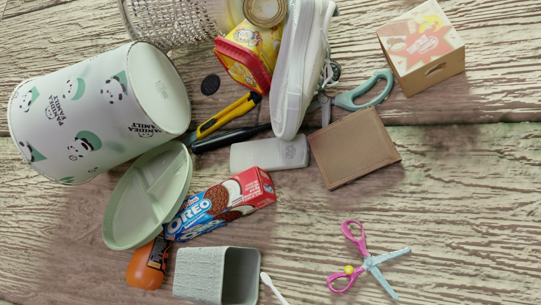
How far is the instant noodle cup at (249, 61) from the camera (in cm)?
70.1
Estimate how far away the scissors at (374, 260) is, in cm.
56.8
